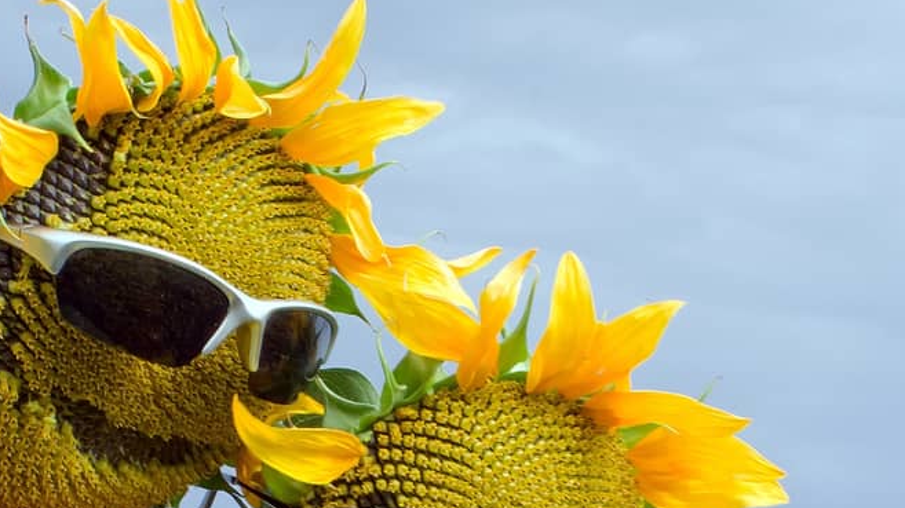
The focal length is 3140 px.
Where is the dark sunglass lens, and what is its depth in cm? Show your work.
Pixel: (139, 304)
Edge pixels: (55, 276), (214, 328)
Span in the image = √((214 - 55)² + (328 - 276)²) = 167 px
Actual span ≈ 5.9 cm
Depth = focal length · actual span / span in the image = 3140 · 5.9 / 167 = 110.9 cm
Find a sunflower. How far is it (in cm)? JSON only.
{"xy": [80, 404], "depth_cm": 113.6}
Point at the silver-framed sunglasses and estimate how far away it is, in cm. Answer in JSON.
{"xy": [170, 306], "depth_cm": 109.9}
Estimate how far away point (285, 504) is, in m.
1.142
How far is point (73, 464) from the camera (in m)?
1.140
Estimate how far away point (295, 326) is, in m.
1.125
